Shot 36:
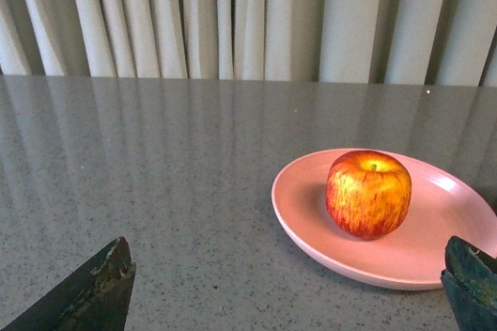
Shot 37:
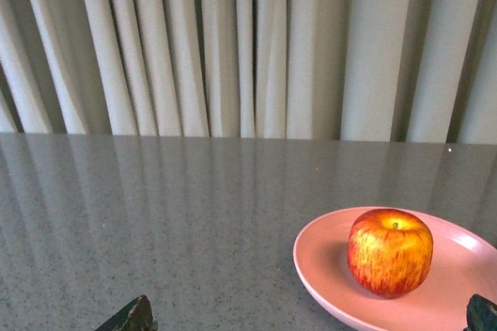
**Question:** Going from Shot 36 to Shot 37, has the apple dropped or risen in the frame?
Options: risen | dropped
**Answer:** dropped

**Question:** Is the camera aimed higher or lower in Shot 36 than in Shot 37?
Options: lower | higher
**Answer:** lower

